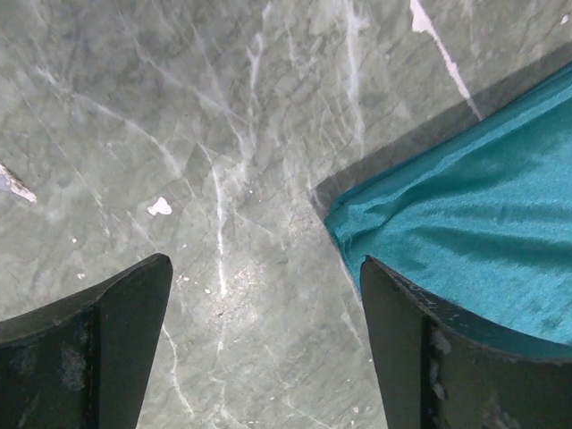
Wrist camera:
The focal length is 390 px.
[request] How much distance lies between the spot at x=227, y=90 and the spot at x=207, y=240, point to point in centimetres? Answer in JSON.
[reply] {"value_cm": 9}
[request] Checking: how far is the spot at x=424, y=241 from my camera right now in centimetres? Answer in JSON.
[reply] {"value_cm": 26}
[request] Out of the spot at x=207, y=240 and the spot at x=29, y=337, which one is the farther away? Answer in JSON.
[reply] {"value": "spot at x=207, y=240"}
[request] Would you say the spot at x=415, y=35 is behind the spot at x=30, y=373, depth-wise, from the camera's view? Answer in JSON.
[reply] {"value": true}
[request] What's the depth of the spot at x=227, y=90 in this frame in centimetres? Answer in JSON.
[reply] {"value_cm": 20}
